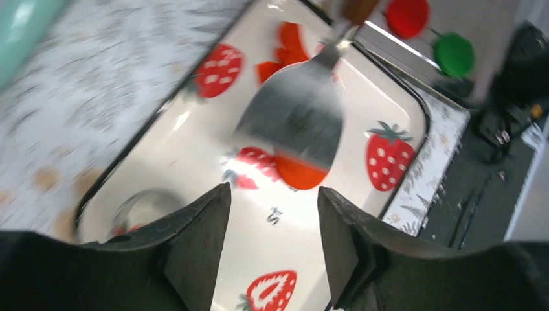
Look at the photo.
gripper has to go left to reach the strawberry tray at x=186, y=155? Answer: Yes.
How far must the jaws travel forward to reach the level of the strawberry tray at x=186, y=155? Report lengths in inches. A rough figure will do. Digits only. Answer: 4
